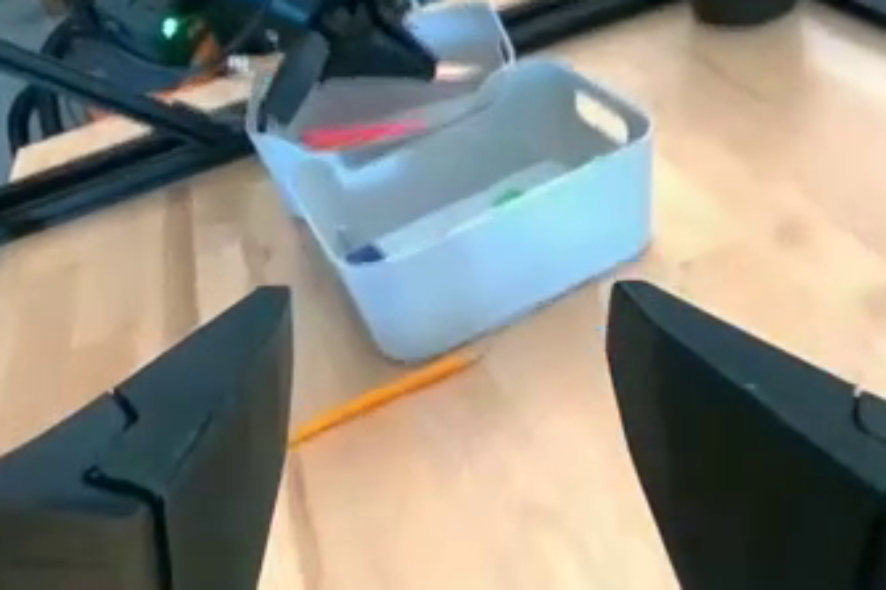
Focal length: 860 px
For alignment with the orange pencil, the direction of travel is right.
The axial distance from the jaws to the orange pencil is 30.8 cm.
The gripper, to aim squarely at the orange pencil, must move in the image down.
